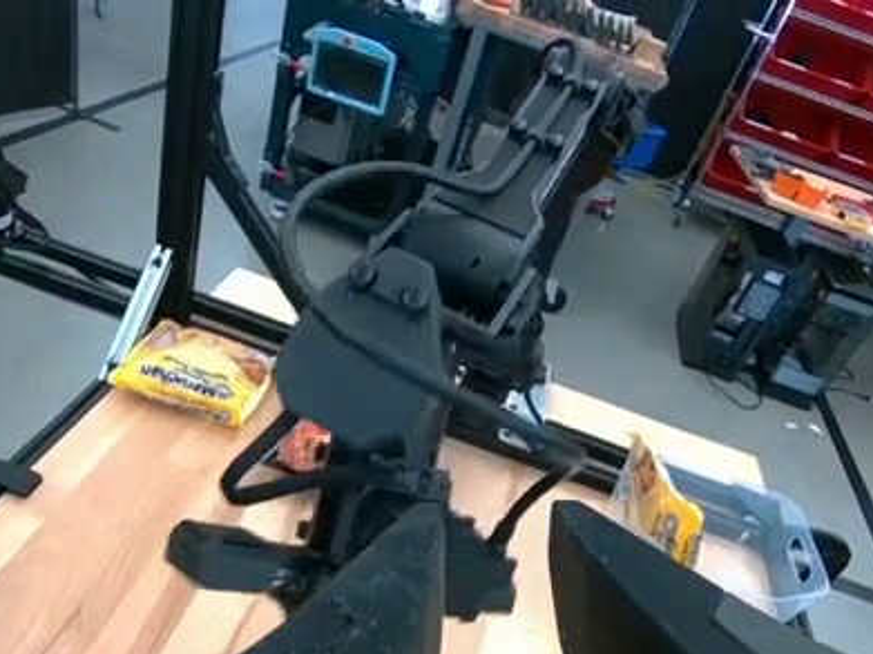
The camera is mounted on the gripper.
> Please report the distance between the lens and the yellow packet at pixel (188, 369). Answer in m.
I'd estimate 0.727 metres.
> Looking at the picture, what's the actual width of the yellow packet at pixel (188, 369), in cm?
13.9 centimetres
